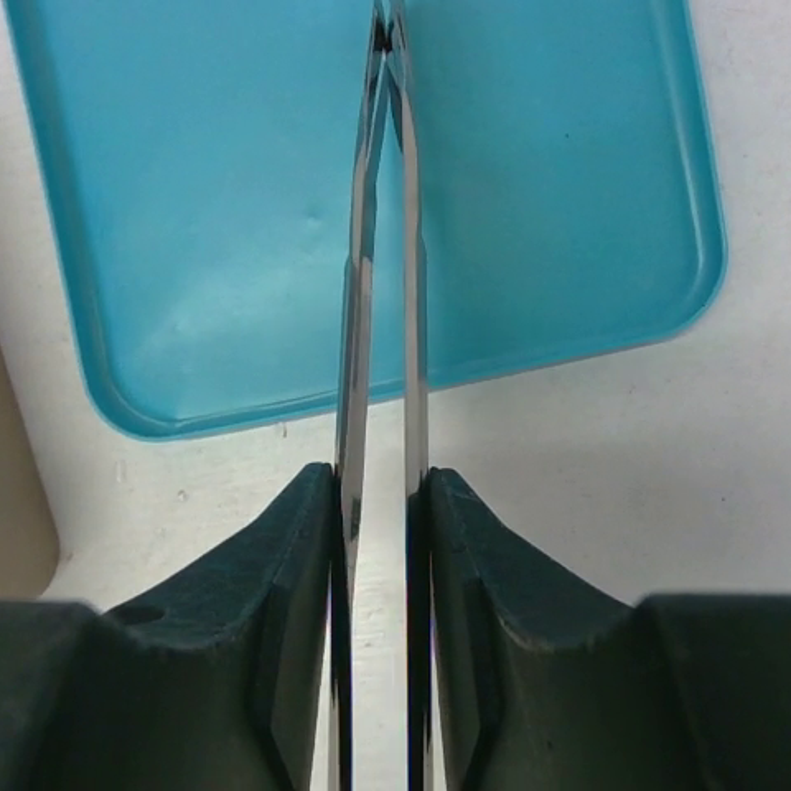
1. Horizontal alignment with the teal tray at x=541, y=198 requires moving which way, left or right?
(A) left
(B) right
(B) right
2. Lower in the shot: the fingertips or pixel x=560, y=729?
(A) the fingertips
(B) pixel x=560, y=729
(B) pixel x=560, y=729
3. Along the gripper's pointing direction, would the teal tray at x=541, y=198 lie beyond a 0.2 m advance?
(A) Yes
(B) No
(B) No
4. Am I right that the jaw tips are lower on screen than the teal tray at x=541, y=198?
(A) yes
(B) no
(A) yes
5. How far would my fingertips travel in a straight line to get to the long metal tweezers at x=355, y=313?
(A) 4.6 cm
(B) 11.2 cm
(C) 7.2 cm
(C) 7.2 cm
